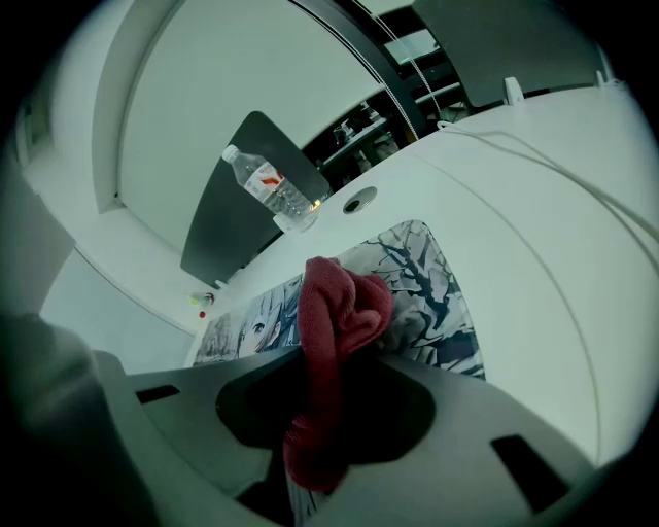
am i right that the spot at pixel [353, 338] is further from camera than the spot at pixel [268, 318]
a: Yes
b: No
b: No

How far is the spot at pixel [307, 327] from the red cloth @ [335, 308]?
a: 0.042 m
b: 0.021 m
b: 0.021 m

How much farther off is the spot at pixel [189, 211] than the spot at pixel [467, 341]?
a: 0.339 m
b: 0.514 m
b: 0.514 m

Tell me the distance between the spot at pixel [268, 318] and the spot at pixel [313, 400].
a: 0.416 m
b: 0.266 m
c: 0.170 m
c: 0.170 m

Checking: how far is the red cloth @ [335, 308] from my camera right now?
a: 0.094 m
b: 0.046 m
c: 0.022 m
a: 0.094 m

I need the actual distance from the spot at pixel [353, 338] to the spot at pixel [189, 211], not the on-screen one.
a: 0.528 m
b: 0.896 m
b: 0.896 m

